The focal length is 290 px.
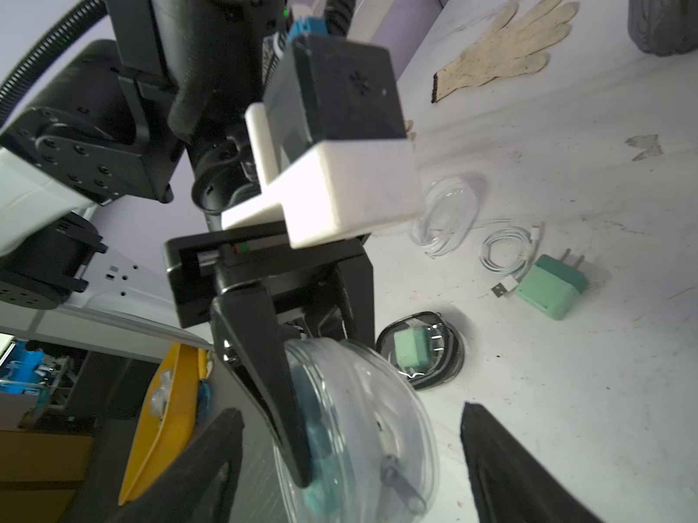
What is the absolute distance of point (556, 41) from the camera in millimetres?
406

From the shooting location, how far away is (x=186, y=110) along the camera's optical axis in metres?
0.15

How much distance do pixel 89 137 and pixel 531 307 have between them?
0.38 m

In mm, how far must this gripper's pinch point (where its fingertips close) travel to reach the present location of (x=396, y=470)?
30

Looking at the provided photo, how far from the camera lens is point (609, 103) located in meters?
0.33

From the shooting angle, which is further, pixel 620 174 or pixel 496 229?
pixel 496 229

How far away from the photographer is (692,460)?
20.1 centimetres

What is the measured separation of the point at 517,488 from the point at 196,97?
18.2cm

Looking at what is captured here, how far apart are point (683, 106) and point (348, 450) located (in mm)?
413

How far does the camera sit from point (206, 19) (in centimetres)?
11.7

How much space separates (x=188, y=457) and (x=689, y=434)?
1.026ft

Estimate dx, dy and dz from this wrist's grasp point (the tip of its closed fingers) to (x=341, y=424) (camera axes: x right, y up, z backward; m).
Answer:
(-0.003, -0.005, -0.009)

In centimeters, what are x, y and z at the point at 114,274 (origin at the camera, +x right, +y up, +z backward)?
(-28.6, -1.5, -35.8)

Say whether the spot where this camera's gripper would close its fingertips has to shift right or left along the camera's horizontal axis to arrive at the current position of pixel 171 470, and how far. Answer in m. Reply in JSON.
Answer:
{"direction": "left", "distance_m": 0.042}

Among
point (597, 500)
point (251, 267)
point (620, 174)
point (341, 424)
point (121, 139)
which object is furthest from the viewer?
point (620, 174)

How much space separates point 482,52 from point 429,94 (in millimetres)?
110

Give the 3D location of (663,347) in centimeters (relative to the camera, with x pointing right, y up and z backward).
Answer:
(24.5, -6.2, -22.9)

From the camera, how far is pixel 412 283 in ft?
1.41

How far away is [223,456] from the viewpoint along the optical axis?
0.08 metres

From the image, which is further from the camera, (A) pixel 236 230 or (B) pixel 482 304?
(B) pixel 482 304

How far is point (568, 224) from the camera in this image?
31.1cm

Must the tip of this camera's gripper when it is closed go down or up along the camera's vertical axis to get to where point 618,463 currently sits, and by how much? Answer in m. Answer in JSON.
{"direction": "down", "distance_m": 0.094}

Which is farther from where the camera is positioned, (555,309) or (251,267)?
(555,309)

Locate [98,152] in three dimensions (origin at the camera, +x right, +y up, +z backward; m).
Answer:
(-0.139, 0.056, -0.161)

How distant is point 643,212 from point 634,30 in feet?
0.63

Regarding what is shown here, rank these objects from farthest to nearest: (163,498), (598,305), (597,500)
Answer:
(598,305) → (597,500) → (163,498)

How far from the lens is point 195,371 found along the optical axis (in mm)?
789
